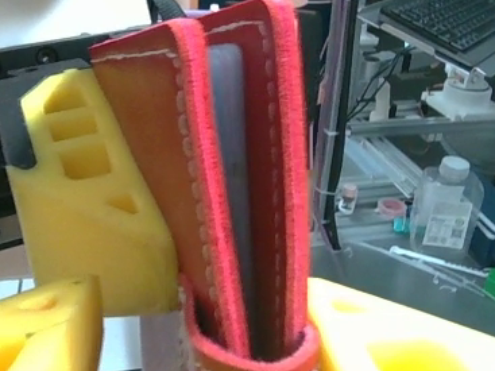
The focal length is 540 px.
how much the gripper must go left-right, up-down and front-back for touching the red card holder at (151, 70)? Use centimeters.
0.7 left; 4.1 up; 0.8 forward

